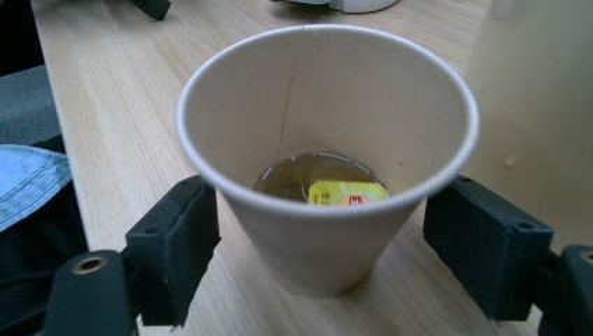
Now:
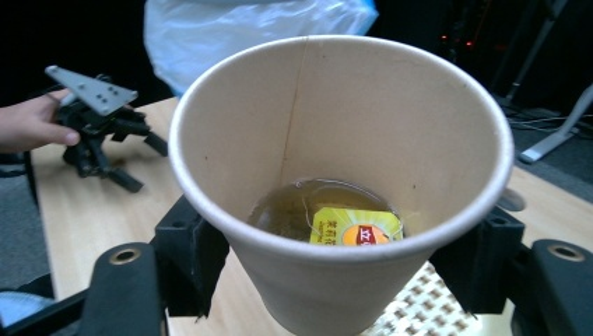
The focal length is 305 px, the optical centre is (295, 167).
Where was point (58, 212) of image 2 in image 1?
[59, 40]
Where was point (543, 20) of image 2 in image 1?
out of view
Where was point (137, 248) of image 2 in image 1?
on the gripper
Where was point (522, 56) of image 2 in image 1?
out of view
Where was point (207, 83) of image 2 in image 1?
moved
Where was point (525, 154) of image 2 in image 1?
out of view
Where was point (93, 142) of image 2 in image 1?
out of view
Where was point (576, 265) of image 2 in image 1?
on the gripper
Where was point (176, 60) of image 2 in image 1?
out of view
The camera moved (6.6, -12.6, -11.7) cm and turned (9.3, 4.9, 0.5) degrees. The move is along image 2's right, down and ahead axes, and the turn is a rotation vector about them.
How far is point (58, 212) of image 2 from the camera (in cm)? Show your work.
Same point in image 1: (59, 40)
Lens distortion: small
With the camera's turn undone = (59, 40) rotated by (-9.3, -4.9, -0.5) degrees = (28, 90)
Parallax in y = 90 − 212 = -122 px
Pixels from centre = 90 − 167 = -77 px
Depth = (focal length × move down − pixels from centre × move ahead) ÷ parallax = (305 × (-12.6) − (-77) × (-11.7)) ÷ (-122) = (-3843 − 900.9) ÷ (-122) = -4743.9 ÷ (-122) = 38.9 cm
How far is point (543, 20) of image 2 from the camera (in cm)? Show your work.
Same point in image 1: out of view, so can't triangulate
Estimated depth ≈ 165.6 cm
